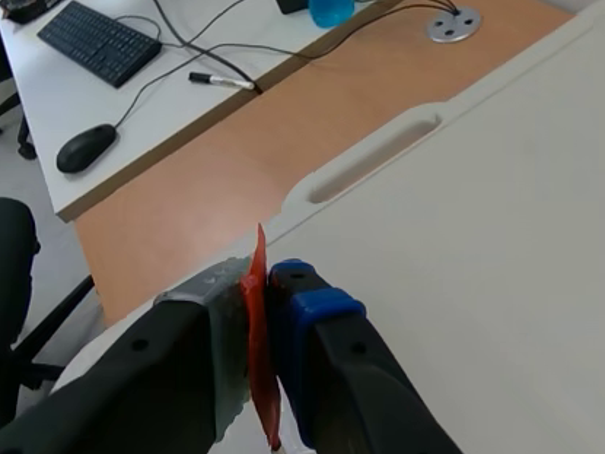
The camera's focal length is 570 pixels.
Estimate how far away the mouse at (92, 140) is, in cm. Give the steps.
Real span ≈ 10.6 cm
Opposite edges: (60, 170), (111, 124)
Apparent span = √((111 − 60)² + (170 − 124)²) = 69 px
Distance from the camera = focal length × real span ÷ apparent span = 570 × 10.6 ÷ 69 = 87.6 cm
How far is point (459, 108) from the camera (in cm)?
38.1
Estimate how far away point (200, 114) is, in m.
0.851
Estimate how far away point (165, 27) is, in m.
1.049
